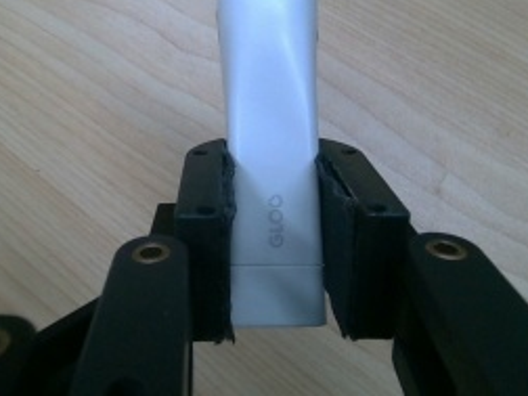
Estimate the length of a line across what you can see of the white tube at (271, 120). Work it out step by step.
True size ≈ 1.8 cm
Edges: (230, 121), (316, 119)
Size in pixels = √((316 - 230)² + (121 - 119)²) = 86 px
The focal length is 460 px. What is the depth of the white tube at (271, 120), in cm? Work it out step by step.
Distance from the camera = focal length × true size / size in pixels = 460 × 1.8 / 86 = 9.6 cm
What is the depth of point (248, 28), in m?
0.099
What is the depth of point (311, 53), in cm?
10.2
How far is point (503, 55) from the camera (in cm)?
18.0
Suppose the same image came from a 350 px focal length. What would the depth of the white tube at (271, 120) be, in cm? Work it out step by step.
Distance from the camera = focal length × true size / size in pixels = 350 × 1.8 / 86 = 7.3 cm
